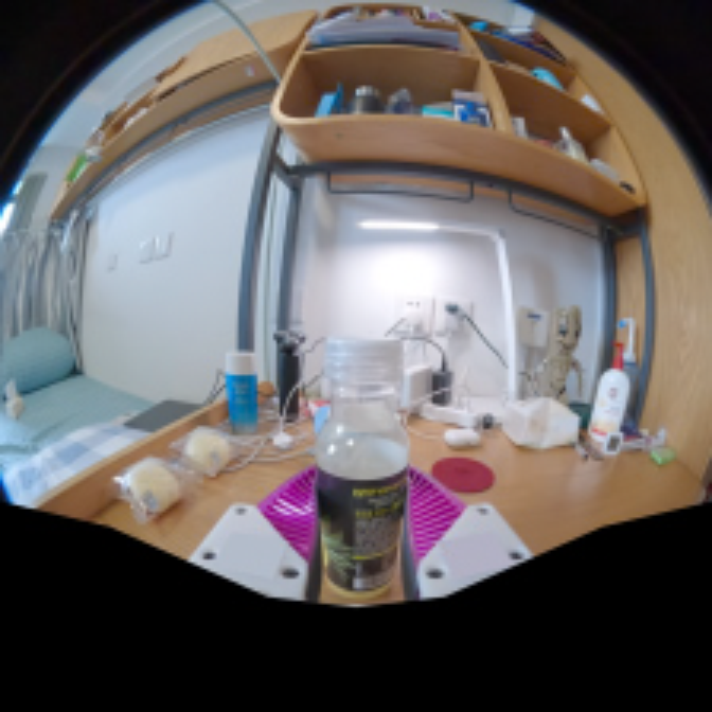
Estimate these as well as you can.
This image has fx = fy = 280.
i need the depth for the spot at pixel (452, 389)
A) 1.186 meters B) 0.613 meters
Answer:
B
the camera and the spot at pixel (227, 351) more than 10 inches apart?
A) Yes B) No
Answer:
A
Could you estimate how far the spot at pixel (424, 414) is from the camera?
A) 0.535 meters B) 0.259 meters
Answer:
A
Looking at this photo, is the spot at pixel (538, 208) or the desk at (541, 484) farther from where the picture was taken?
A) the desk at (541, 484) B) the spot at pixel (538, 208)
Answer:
B
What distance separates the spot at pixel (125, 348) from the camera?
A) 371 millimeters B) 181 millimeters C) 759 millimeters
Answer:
C
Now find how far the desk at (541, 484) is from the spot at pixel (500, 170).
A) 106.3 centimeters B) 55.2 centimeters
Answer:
B
